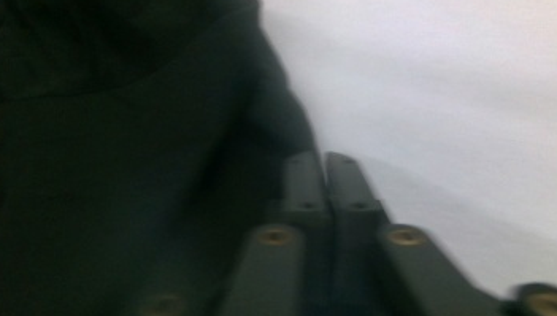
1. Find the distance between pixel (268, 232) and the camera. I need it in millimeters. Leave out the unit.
71
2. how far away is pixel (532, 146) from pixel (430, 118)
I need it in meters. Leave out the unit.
0.038
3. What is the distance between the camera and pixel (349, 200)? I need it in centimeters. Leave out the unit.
7.9
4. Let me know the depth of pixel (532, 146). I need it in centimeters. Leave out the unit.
12.8
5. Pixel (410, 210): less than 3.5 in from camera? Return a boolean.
False
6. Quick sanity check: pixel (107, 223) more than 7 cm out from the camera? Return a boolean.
True
